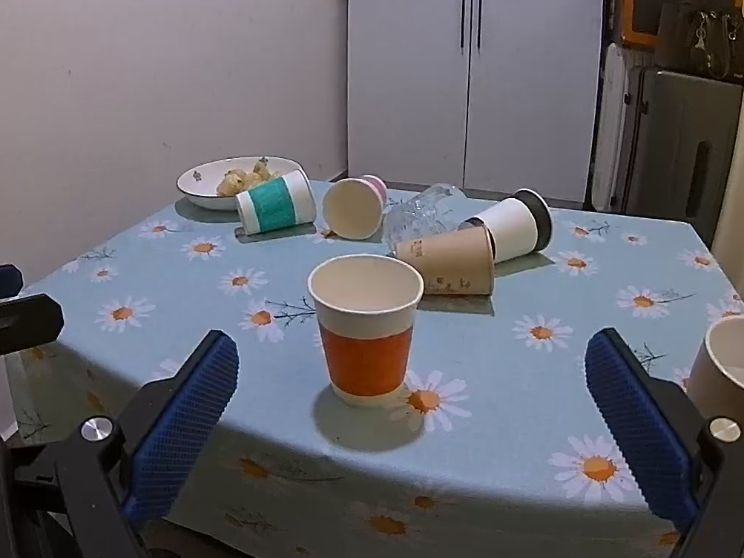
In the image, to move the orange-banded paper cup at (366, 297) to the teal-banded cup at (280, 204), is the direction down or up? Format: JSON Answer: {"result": "up"}
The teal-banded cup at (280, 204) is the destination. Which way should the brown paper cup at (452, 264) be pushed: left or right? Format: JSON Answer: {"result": "left"}
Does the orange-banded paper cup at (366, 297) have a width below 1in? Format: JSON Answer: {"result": false}
